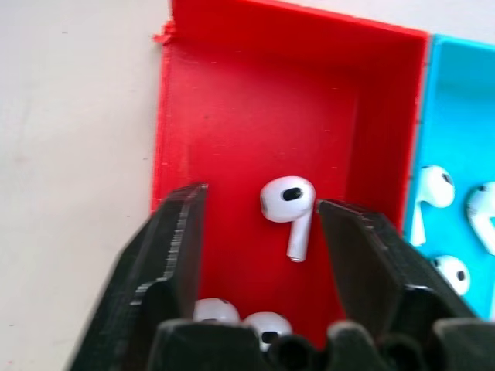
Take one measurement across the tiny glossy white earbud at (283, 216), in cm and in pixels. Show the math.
True size ≈ 1.7 cm
Opposite edges: (263, 213), (311, 221)
Apparent size = sqrt((311 - 263)^2 + (221 - 213)^2) = 49 px
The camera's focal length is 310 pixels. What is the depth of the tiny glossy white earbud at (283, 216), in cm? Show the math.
Depth = focal length * true size / apparent size = 310 * 1.7 / 49 = 10.8 cm
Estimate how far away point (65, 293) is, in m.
0.10
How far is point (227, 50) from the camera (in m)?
0.10
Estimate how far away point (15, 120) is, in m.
0.10
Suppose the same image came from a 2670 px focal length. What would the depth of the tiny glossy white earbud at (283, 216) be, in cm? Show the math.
Depth = focal length * true size / apparent size = 2670 * 1.7 / 49 = 92.6 cm
